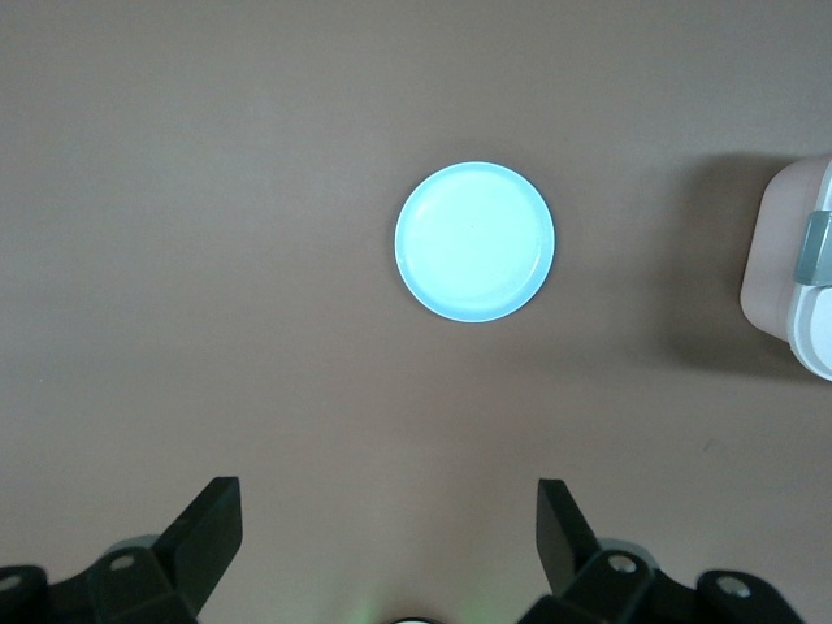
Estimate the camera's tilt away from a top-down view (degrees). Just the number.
11
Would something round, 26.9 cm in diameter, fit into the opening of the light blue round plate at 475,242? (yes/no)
no
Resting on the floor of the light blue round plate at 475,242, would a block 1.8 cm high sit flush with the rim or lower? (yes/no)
no
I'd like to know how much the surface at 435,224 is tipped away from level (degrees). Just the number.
1
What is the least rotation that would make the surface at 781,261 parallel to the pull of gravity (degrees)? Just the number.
8
